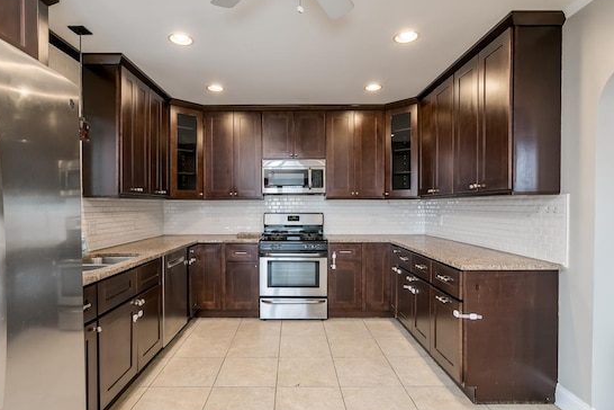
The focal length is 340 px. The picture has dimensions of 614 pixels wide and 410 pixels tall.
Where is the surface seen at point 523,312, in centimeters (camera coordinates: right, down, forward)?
(141, 70, 231)

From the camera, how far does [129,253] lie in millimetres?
2672

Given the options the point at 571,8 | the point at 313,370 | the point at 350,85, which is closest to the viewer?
the point at 571,8

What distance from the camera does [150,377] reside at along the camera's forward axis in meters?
2.54

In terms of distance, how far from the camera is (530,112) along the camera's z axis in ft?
7.50

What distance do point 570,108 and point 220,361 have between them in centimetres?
310

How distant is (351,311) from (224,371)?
173 centimetres

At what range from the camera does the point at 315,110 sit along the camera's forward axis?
4120mm

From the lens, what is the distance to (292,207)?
4410 mm

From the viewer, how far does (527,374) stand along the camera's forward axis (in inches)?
90.2

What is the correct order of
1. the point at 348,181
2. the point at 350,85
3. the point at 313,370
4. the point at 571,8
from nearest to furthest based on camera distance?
the point at 571,8 < the point at 313,370 < the point at 350,85 < the point at 348,181

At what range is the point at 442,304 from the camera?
8.57 feet

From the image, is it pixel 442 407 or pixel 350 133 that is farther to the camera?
pixel 350 133

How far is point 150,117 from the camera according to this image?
10.8 feet

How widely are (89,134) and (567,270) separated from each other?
3.33 metres

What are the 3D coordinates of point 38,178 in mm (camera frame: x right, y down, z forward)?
(-922, -91, 1137)

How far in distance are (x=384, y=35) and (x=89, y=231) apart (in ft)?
8.83

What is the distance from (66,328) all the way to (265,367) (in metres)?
1.78

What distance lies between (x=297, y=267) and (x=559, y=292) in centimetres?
235

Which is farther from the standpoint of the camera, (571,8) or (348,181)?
(348,181)

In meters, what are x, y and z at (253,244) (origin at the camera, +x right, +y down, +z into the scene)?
(-0.61, 0.46, 3.88)

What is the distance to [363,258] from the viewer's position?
394 cm
